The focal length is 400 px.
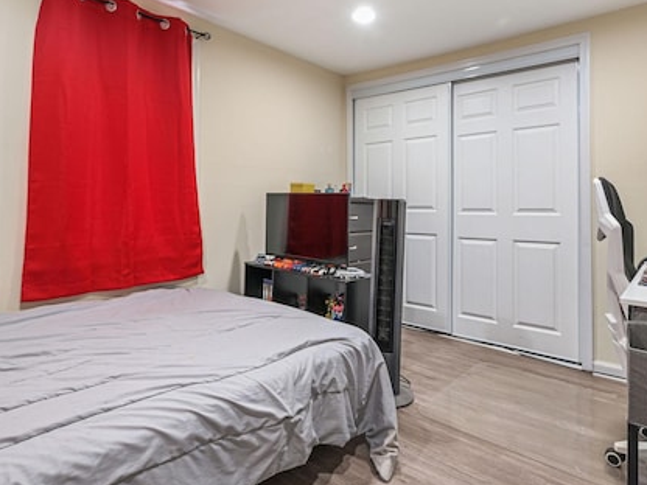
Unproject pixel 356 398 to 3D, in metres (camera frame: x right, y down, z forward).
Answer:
(0.15, 0.70, 1.82)

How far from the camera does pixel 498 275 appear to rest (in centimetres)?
329

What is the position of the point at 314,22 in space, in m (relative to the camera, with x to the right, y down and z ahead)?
(-0.06, -1.62, 2.85)

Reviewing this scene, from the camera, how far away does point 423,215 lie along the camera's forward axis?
12.1 feet

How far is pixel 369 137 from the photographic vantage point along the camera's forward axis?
3976mm

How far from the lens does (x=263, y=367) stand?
1517 millimetres

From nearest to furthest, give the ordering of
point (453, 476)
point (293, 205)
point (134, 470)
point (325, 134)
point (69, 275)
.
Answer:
point (134, 470) < point (453, 476) < point (69, 275) < point (293, 205) < point (325, 134)

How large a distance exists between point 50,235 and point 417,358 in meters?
2.58

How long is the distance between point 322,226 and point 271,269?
53 centimetres

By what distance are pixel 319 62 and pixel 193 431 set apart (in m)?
3.38

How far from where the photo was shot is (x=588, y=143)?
279 cm

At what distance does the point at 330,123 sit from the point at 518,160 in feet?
5.85

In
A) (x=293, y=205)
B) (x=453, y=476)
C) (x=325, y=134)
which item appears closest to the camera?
(x=453, y=476)

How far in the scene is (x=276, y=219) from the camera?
123 inches

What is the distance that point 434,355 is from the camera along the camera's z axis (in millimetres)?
3189

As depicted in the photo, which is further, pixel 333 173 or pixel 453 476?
pixel 333 173

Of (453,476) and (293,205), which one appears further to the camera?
(293,205)

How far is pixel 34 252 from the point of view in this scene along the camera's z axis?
2091mm

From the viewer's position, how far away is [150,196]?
252 centimetres

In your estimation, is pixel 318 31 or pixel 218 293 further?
pixel 318 31

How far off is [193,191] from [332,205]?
0.97m

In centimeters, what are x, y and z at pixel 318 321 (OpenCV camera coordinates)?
(-3, 39, 203)

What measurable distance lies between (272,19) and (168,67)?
32.6 inches
